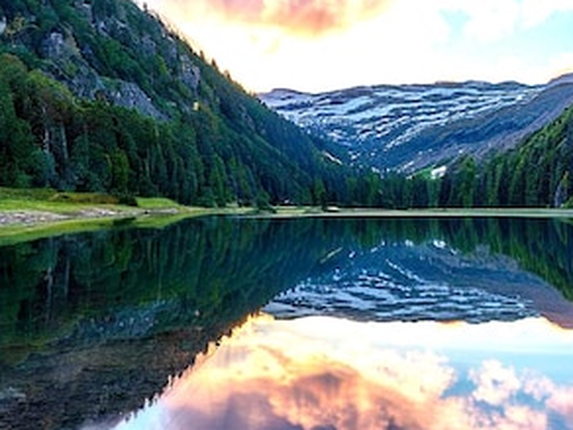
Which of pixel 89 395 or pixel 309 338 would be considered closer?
pixel 89 395

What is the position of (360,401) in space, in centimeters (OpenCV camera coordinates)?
(111, 281, 1054)

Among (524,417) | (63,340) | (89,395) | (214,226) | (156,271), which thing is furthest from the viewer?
(214,226)

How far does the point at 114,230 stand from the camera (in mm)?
63243

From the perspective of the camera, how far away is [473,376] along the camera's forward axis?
39.0 feet

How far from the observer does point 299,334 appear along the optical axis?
1656 centimetres

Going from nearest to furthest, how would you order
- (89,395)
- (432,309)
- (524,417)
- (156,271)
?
1. (524,417)
2. (89,395)
3. (432,309)
4. (156,271)

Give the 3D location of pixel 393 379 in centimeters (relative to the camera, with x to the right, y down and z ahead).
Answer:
(181, 279, 1177)

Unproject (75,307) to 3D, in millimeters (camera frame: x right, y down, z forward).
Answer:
(-5532, 2495, 20100)

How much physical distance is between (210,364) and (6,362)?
3.49 metres

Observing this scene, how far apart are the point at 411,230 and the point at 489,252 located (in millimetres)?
32285

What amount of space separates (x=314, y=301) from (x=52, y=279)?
9501mm

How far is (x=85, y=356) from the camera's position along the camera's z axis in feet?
45.3

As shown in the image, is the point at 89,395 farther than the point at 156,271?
No

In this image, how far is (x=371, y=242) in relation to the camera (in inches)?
2132

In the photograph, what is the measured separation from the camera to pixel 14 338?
15699 millimetres

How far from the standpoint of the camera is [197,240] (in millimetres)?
52652

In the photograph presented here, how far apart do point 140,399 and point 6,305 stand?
425 inches

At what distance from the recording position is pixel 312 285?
2701 centimetres

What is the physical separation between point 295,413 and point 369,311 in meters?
10.7

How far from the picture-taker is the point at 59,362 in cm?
1327

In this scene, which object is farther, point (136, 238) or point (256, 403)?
point (136, 238)

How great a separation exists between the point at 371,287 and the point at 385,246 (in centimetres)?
2387
